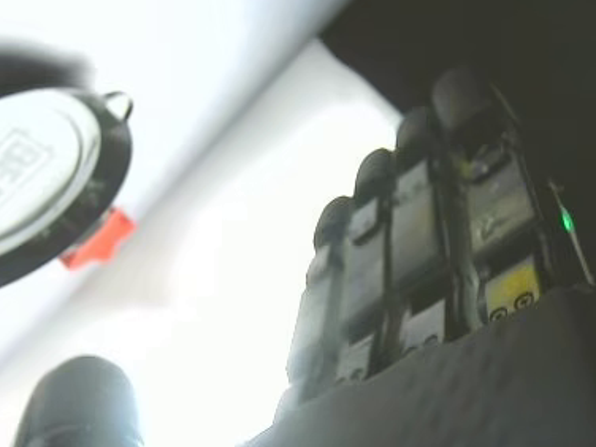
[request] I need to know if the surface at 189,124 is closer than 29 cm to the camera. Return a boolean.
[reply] False
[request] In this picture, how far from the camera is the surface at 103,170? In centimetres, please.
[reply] 37.3 cm.
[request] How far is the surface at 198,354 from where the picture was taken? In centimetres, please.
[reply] 48.6 cm.
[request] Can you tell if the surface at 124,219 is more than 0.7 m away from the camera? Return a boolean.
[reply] False
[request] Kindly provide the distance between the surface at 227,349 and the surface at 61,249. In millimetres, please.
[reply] 177 mm.
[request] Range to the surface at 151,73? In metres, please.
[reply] 0.365 m.
